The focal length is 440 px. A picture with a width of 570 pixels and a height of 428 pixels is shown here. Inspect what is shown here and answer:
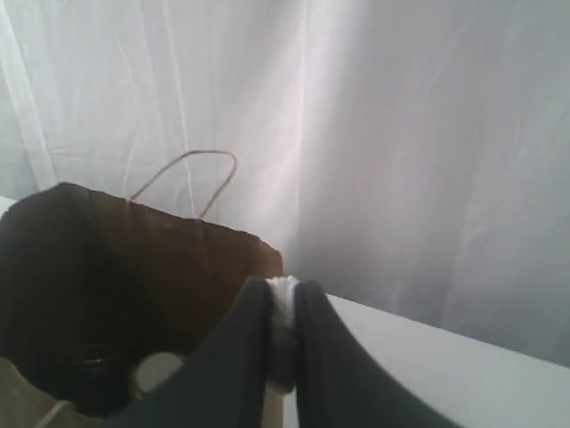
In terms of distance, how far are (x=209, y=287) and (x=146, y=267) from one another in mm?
62

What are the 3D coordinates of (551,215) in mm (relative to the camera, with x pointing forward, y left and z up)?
(530, -320, -25)

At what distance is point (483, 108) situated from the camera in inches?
19.97

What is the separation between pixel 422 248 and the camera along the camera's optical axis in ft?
2.041

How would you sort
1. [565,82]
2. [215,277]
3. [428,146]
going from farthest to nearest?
[428,146]
[565,82]
[215,277]

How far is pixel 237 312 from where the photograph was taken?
0.096 meters

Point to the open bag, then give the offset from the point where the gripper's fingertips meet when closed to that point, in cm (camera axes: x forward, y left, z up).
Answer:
[160, 259], offset (24.1, 10.1, -2.1)

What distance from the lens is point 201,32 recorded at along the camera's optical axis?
0.606 metres

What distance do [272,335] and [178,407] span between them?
28 mm

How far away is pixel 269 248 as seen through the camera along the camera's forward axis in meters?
0.307

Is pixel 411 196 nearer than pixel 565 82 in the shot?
No

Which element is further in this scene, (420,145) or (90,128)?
(90,128)

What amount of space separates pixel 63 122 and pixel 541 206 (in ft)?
2.532

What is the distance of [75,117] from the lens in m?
0.784

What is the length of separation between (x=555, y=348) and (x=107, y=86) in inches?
30.43

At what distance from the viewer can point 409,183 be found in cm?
58.5

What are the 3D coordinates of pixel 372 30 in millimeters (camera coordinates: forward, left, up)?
(516, -103, 191)

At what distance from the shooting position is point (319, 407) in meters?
0.065
